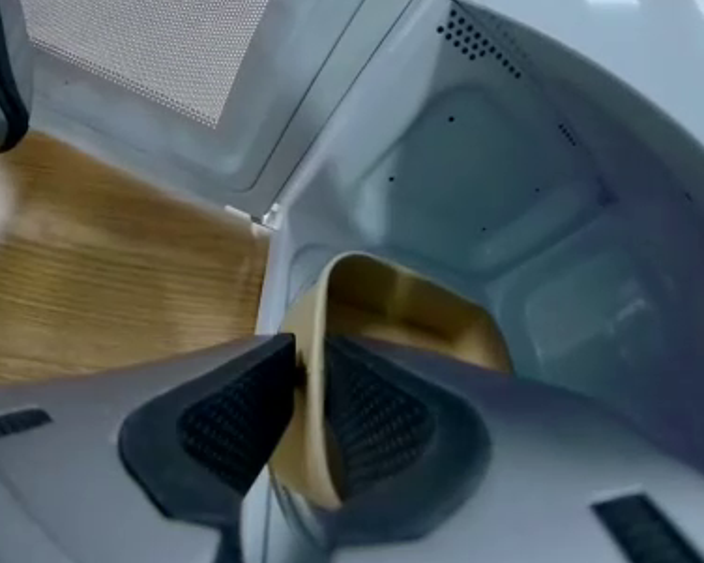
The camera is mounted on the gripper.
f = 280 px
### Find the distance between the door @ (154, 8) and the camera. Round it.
roughly 8cm

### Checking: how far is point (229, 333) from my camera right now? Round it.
roughly 19cm

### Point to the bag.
no bag in view

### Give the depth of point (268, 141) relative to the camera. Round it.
roughly 16cm

